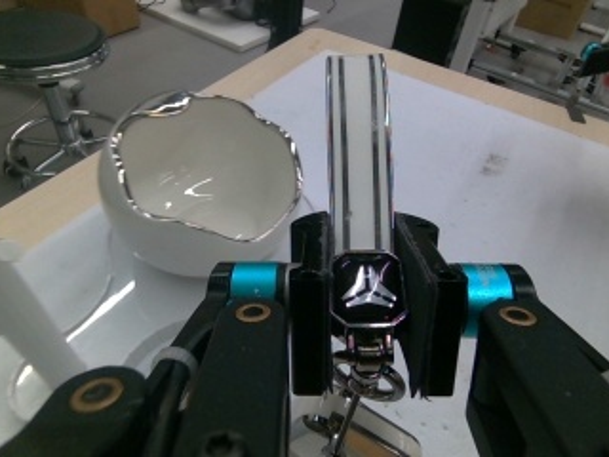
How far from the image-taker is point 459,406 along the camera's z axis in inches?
10.53

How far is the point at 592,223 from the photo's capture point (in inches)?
16.62

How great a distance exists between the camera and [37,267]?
302mm

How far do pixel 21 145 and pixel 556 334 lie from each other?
5.468 feet

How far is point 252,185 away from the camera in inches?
12.77

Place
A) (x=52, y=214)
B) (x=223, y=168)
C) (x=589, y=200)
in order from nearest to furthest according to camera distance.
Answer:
(x=223, y=168) < (x=52, y=214) < (x=589, y=200)

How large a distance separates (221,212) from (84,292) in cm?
10.8

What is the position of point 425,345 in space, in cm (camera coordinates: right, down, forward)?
(2.3, 2.2, 7.7)

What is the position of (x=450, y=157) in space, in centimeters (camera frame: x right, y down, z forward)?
(17.4, -8.5, 48.5)

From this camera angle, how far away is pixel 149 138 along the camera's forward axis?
273 millimetres

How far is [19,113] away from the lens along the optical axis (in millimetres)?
1559

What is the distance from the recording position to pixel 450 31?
2084mm

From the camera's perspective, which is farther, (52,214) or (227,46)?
(227,46)

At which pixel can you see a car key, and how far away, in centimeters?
(360, 204), 9.2 centimeters

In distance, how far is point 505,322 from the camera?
65 millimetres

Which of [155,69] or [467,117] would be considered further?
[155,69]

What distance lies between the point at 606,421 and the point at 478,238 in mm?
371

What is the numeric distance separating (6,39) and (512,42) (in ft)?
9.580
